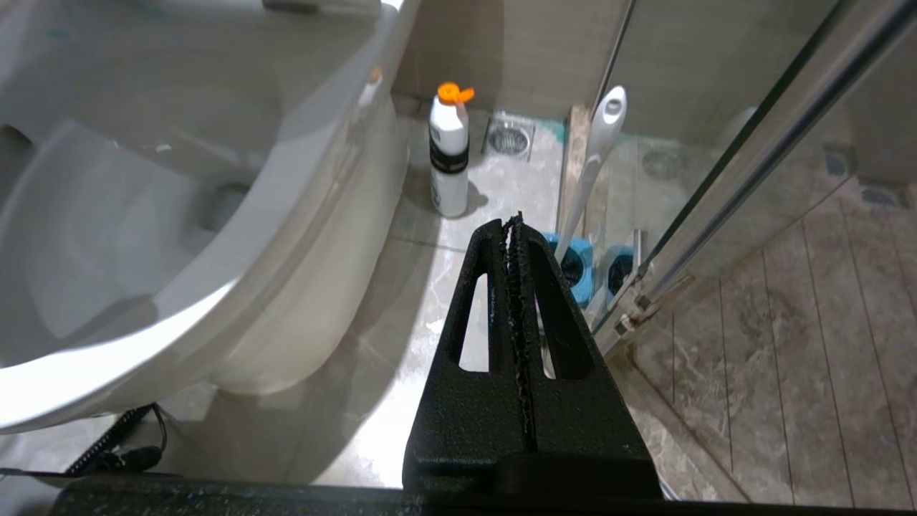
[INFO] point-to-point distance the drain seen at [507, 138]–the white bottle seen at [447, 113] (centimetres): 31.6
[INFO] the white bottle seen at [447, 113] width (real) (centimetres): 5.8
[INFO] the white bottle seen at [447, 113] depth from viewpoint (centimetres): 64.6
